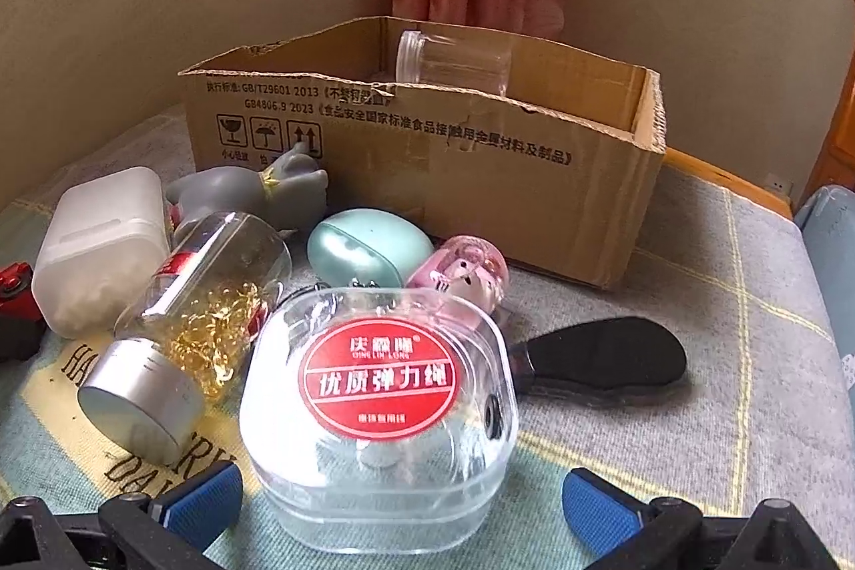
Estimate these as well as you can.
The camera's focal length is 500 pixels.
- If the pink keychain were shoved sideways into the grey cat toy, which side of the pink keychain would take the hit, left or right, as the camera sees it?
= left
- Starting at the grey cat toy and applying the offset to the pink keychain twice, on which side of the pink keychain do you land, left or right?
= right
